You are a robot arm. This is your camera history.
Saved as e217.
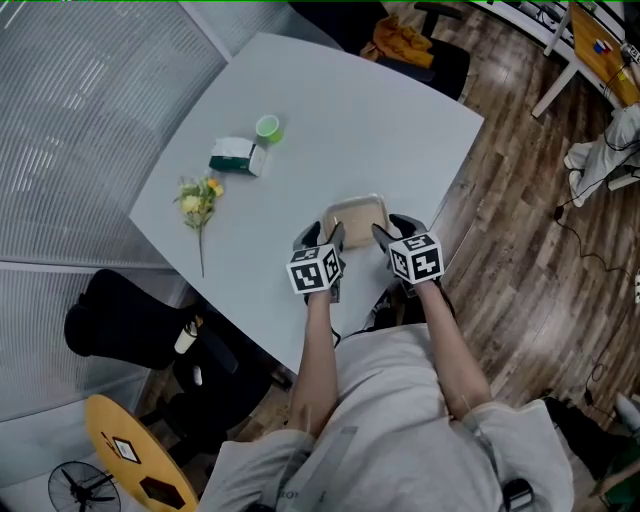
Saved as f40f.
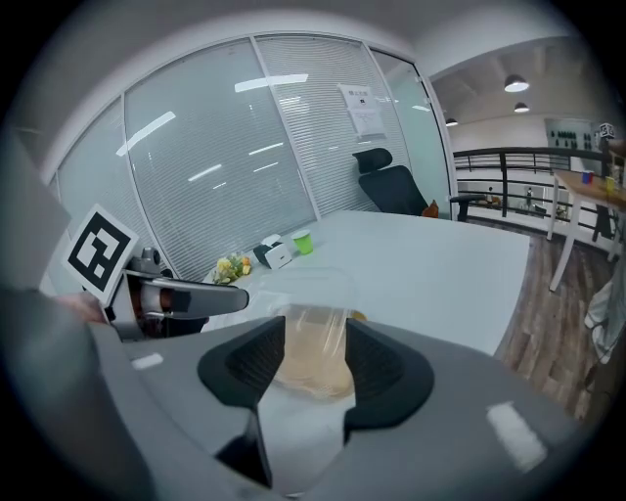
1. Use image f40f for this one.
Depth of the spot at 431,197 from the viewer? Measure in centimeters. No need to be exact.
145
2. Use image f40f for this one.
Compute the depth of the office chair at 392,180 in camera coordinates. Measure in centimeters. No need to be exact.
91
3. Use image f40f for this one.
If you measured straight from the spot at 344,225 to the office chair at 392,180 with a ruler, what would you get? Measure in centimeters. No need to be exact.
57
